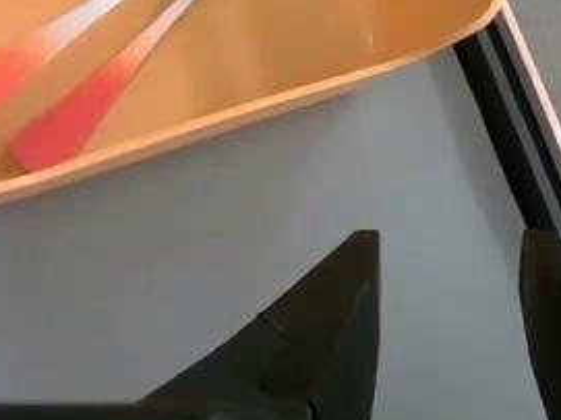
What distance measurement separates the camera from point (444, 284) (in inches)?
10.57

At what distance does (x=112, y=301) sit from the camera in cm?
23.9

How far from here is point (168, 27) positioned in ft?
0.850

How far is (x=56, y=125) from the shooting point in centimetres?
24.2

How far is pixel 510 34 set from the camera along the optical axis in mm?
291

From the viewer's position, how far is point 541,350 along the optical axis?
0.318 ft

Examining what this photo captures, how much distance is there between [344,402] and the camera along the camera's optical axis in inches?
2.75

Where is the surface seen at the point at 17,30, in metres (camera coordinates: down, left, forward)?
(-0.063, 0.090, 0.247)

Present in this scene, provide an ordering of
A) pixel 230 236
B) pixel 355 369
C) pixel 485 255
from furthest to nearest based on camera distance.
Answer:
1. pixel 485 255
2. pixel 230 236
3. pixel 355 369

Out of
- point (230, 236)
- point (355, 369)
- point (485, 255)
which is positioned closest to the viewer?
point (355, 369)

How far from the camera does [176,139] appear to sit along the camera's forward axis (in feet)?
0.717

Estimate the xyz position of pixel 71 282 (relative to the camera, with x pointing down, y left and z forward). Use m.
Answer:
(0.023, 0.066, 0.237)

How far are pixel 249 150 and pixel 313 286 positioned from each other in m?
0.180

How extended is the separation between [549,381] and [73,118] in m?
0.194

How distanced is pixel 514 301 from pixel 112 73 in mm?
181

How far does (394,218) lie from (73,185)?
11.8cm

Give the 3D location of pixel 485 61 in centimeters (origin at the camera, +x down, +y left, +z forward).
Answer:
(-6.6, -9.1, 28.4)

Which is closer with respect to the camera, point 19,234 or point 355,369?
point 355,369

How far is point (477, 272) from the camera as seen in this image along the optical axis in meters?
0.273

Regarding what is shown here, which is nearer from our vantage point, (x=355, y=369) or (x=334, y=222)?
(x=355, y=369)

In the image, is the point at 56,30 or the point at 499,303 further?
the point at 499,303

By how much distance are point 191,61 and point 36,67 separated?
0.197 feet

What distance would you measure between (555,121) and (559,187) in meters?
0.033
